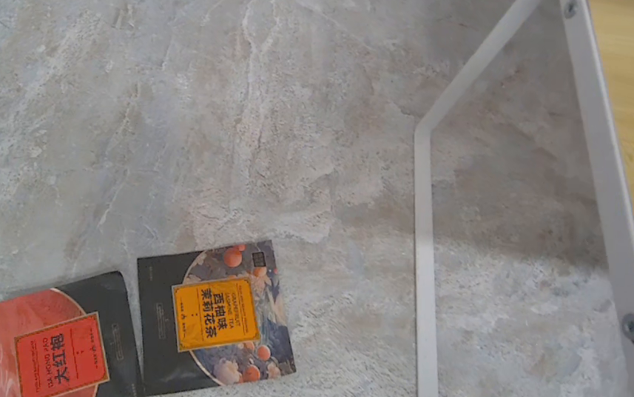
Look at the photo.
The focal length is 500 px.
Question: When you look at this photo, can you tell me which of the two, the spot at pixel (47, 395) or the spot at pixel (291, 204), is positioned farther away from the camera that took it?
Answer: the spot at pixel (291, 204)

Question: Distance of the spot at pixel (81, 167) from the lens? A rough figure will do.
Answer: 0.32 m

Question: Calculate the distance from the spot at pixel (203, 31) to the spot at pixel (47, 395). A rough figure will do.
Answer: 0.27 m

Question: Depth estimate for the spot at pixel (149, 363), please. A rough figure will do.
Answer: 0.28 m

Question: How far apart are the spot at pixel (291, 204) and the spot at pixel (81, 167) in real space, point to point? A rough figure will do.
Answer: 0.15 m

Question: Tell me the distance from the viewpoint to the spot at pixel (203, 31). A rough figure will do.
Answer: 0.38 m

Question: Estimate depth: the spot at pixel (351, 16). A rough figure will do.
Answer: 0.42 m

